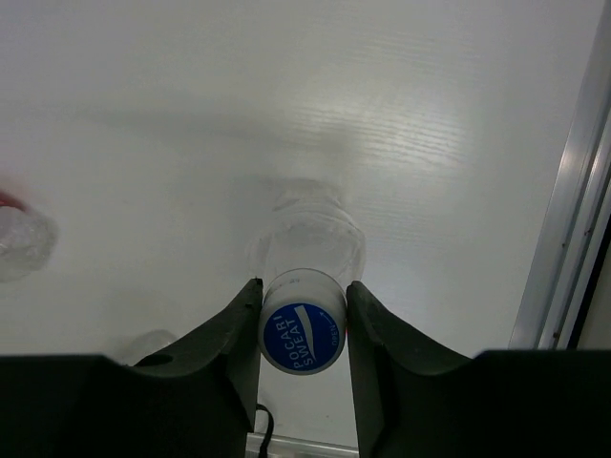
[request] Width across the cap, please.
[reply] 2.7 cm.
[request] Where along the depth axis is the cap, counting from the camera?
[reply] 11.8 cm.
